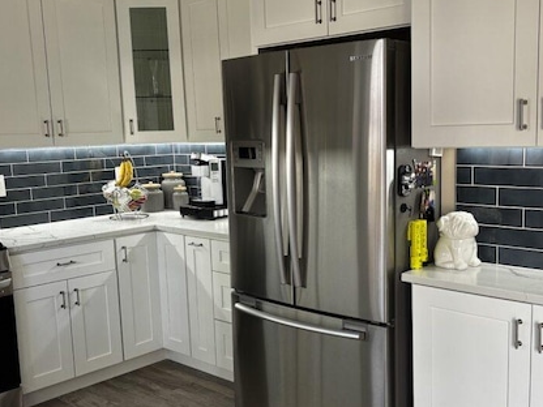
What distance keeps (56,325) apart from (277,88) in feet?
6.21

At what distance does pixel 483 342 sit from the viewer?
2152mm

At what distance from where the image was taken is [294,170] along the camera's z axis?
251 cm

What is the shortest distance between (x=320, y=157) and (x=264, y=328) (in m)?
0.85

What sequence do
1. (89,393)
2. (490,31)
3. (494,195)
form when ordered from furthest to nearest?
(89,393)
(494,195)
(490,31)

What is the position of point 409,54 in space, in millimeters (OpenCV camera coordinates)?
(538, -584, 2364)

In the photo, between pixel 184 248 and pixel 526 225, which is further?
pixel 184 248

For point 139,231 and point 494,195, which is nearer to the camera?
point 494,195

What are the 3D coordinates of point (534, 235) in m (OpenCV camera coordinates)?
(1.05, 0.13, 2.38)

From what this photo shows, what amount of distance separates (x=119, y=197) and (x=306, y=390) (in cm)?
196

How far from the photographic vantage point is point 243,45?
12.0 ft

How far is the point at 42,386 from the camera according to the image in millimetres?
3416

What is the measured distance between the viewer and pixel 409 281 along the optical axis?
7.61 ft

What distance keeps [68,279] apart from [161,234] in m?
0.60

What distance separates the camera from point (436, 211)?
8.51ft

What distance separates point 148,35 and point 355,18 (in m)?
1.91

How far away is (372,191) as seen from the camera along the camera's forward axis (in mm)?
2284

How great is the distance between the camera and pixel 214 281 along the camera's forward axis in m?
3.51

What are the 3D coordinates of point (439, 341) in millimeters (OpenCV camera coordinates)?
(639, 525, 2280)

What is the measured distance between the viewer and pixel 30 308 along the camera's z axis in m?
3.35

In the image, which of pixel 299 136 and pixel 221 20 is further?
pixel 221 20

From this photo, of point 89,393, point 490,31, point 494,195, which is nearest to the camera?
point 490,31

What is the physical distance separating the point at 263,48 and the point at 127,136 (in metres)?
1.43
